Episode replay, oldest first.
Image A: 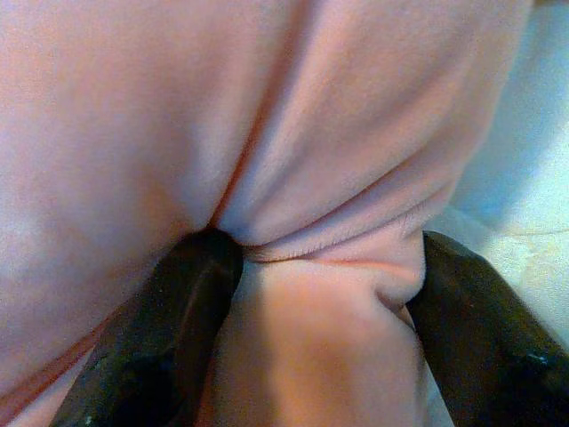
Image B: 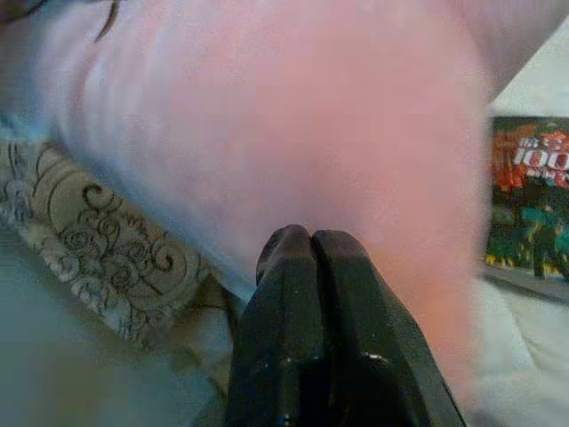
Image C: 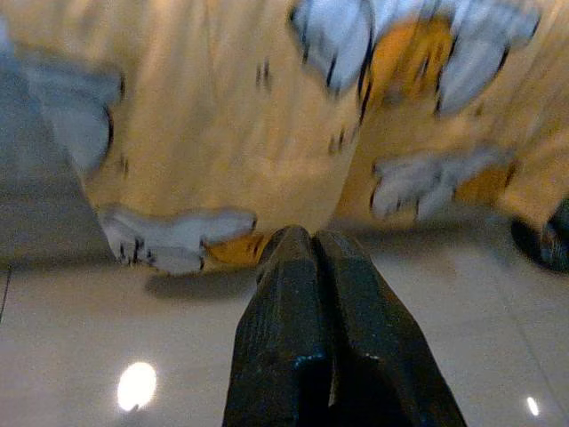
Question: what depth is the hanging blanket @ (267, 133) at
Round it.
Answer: approx. 46 centimetres

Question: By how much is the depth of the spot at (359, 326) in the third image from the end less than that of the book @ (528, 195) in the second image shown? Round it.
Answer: 24 centimetres

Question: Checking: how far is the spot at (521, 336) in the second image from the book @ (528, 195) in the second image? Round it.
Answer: approx. 13 centimetres

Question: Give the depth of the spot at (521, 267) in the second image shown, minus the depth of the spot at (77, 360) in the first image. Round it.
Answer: 19 centimetres

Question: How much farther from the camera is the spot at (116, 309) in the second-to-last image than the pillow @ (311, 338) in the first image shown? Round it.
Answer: 24 centimetres

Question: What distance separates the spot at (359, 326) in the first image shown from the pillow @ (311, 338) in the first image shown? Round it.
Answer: approx. 1 centimetre

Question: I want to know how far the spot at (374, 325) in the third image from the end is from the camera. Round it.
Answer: approx. 8 centimetres

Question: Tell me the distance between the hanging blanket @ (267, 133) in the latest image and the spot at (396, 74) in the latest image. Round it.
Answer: approx. 19 centimetres

